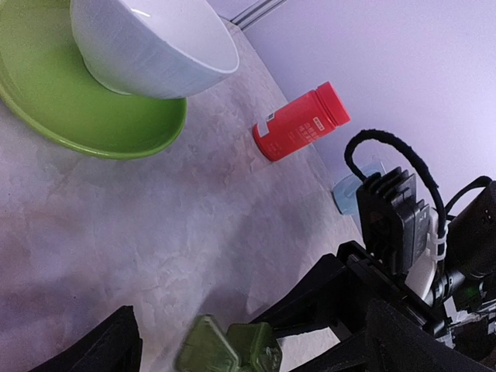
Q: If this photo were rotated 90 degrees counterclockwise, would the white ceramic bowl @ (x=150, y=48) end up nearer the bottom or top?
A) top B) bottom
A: B)
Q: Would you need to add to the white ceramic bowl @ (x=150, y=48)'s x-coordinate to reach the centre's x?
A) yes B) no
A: A)
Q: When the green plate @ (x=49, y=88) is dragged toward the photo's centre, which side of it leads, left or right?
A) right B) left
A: A)
